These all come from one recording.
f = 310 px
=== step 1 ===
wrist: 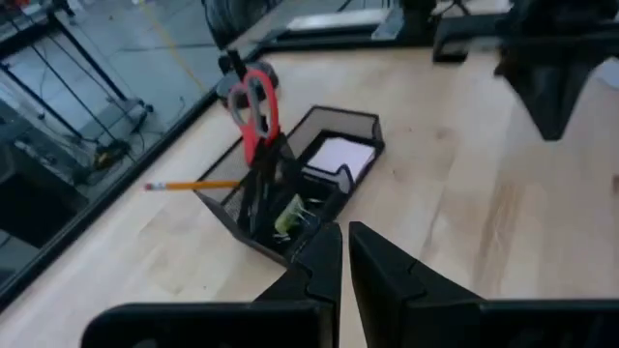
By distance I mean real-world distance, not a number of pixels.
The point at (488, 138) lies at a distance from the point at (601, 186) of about 0.115 meters.
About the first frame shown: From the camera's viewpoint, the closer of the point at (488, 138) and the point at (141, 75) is the point at (488, 138).
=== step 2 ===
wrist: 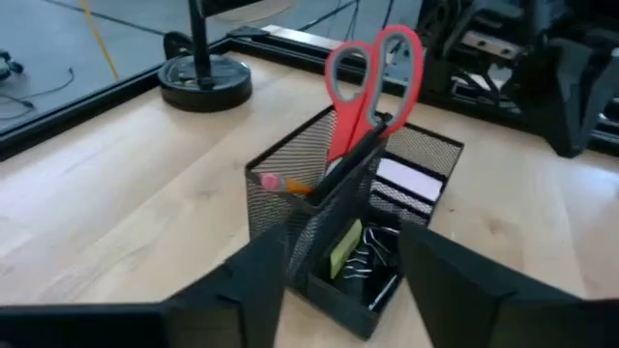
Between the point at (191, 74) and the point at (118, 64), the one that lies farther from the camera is the point at (118, 64).
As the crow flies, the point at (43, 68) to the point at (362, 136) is 2.878 meters.
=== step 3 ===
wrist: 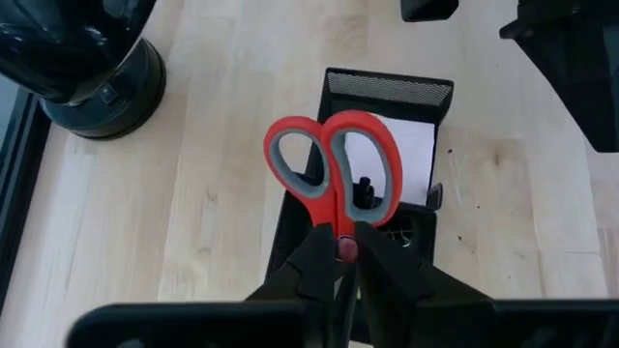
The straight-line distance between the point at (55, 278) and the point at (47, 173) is 0.111 meters.
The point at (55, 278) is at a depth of 0.302 meters.
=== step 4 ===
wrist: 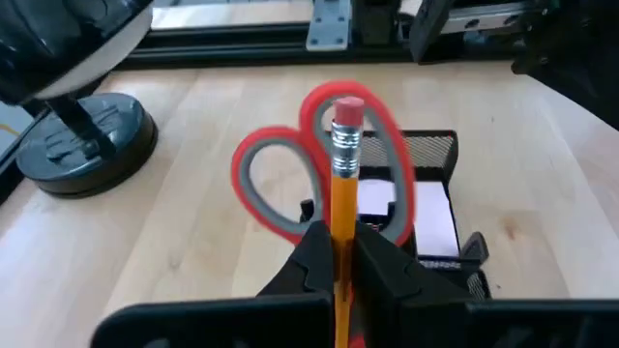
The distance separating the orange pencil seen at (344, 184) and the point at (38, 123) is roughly 0.391 meters.
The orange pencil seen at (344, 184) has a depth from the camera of 0.085 meters.
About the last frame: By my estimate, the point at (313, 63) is 0.388 meters from the camera.
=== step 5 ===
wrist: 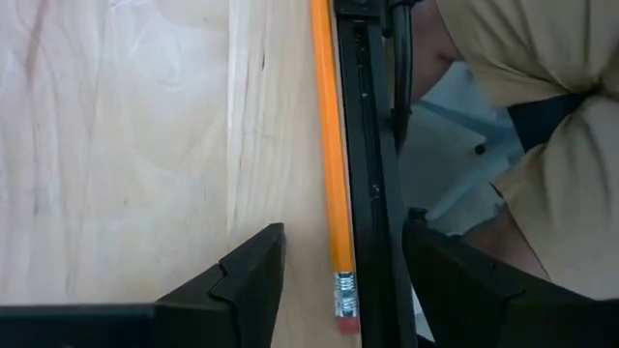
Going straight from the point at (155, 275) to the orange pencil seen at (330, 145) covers 0.071 meters.
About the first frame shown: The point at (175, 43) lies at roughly 3.994 meters from the camera.
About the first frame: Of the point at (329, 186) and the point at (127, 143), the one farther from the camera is the point at (127, 143).
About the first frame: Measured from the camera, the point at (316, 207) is 0.364 meters away.
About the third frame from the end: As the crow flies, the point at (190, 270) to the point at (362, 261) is 0.240 meters.
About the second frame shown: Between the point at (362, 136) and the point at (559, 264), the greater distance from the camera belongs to the point at (559, 264).
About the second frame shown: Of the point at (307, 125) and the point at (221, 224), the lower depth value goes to the point at (307, 125).
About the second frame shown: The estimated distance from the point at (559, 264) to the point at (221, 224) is 0.302 meters.
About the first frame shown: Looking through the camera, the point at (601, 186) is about 0.297 meters away.
